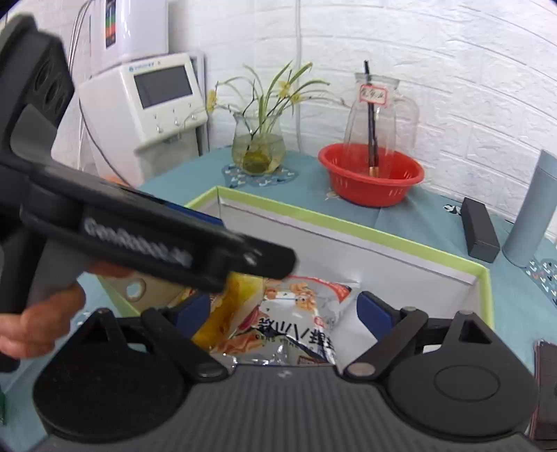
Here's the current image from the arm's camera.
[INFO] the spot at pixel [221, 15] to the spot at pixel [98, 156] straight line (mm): 611
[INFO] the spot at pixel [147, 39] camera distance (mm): 454
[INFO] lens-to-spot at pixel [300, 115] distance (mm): 551
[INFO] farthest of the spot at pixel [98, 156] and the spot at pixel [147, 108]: spot at pixel [98, 156]
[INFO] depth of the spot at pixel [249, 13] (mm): 448
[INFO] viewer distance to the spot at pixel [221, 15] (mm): 479
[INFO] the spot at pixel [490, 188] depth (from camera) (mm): 398
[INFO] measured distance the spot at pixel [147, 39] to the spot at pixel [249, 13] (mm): 272
